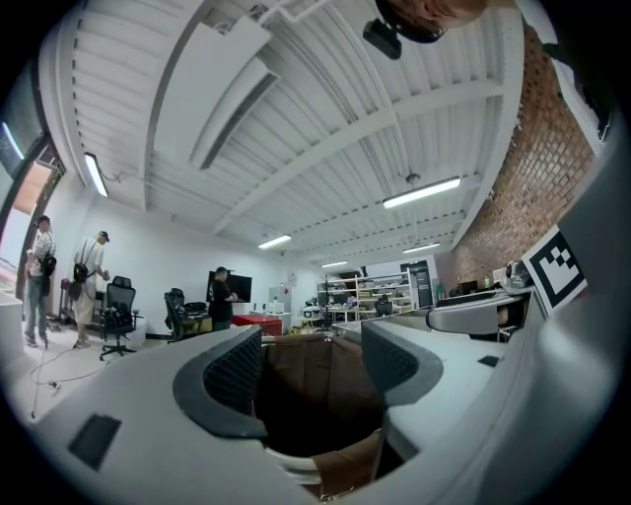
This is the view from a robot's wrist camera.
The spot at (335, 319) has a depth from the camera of 215.5 in.
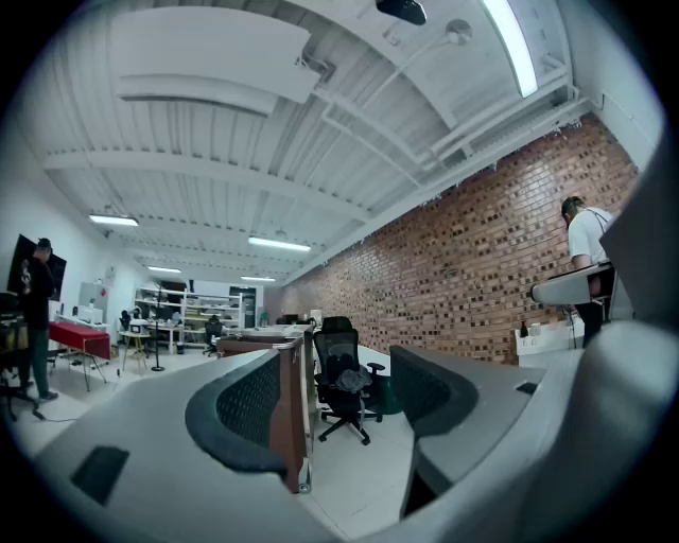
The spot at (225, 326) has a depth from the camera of 188.6 in.
